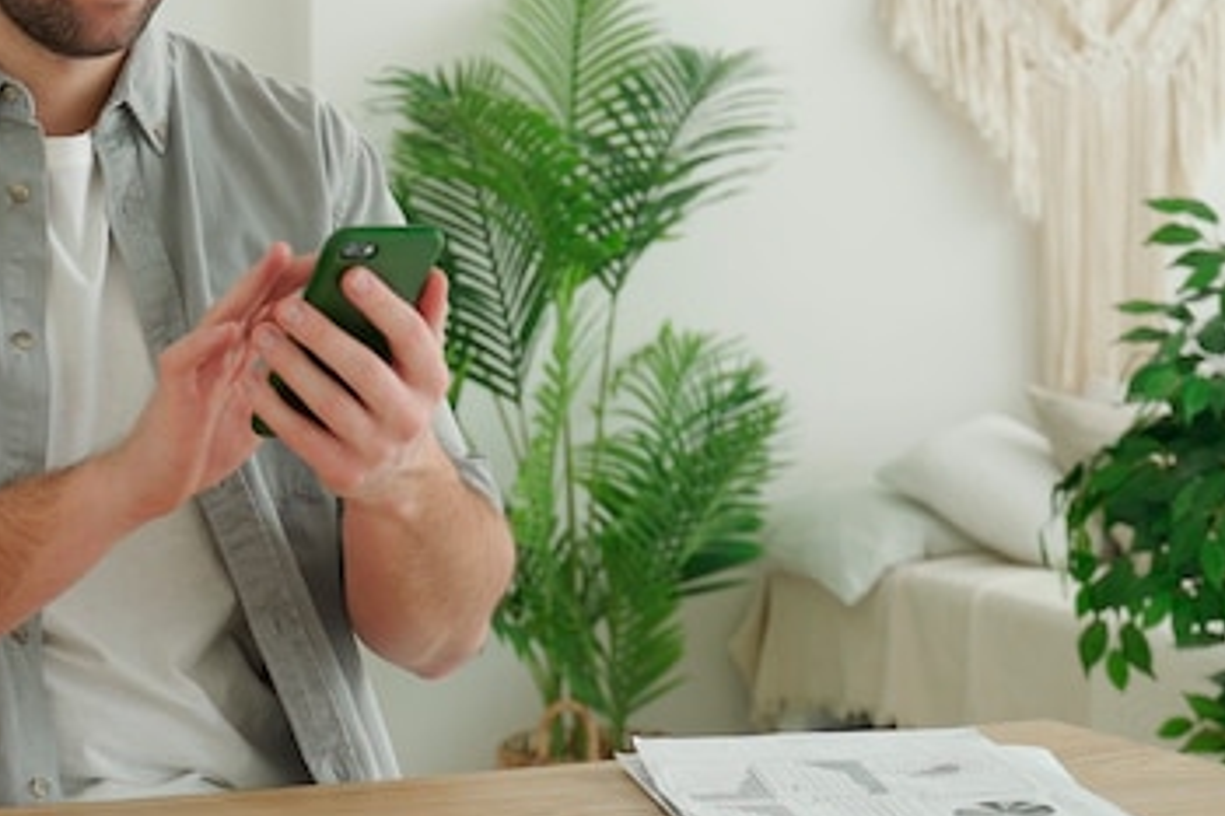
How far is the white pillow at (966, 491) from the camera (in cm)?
463.7
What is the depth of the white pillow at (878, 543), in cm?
464.8
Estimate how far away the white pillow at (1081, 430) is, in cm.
464.8
